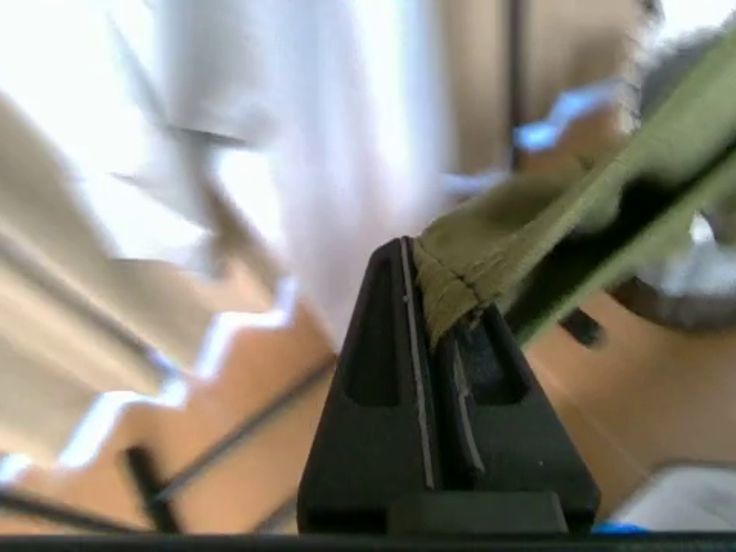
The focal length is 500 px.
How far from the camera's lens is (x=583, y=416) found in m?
0.79

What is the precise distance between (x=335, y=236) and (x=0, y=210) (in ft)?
1.39

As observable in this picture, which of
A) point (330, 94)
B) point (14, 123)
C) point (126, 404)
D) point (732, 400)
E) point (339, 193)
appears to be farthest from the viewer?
point (126, 404)

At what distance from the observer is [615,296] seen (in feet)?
2.88

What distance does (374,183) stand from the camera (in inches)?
12.17

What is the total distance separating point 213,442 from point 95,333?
283 mm

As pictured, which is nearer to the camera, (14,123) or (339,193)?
(339,193)

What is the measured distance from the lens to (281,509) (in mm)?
810

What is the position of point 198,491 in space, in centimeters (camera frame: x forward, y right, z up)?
(85.5, -28.5, -36.3)

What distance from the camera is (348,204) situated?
36.9 cm

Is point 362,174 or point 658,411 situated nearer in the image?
point 362,174

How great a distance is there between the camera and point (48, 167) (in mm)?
625

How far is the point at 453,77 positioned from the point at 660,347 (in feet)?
1.89

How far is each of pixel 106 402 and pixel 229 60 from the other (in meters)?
0.85

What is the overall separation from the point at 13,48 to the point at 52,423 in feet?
2.27

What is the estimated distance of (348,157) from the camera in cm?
31.2

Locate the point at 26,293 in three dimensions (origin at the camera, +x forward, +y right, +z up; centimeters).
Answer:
(67.0, -44.8, -2.3)

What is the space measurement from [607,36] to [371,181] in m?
0.92

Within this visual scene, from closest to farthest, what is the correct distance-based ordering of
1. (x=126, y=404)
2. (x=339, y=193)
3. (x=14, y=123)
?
(x=339, y=193) → (x=14, y=123) → (x=126, y=404)

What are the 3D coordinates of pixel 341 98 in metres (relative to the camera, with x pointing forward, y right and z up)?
(0.269, -0.014, 0.094)

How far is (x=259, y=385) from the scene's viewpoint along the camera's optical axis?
0.94 metres

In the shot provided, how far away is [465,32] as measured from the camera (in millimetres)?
810

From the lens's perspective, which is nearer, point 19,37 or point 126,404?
point 19,37
